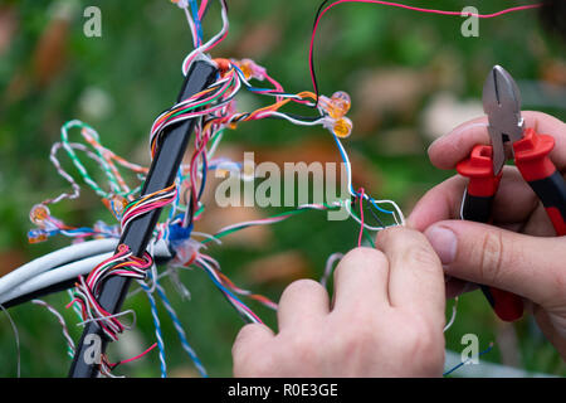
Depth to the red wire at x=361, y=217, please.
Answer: Around 36.7 cm.
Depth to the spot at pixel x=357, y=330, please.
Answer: Around 31.7 cm.
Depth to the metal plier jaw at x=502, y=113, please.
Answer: Around 35.2 cm.
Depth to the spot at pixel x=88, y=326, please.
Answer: Around 32.5 cm.
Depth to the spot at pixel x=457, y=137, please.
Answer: Around 37.3 cm.
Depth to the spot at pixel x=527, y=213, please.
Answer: Around 40.4 cm.
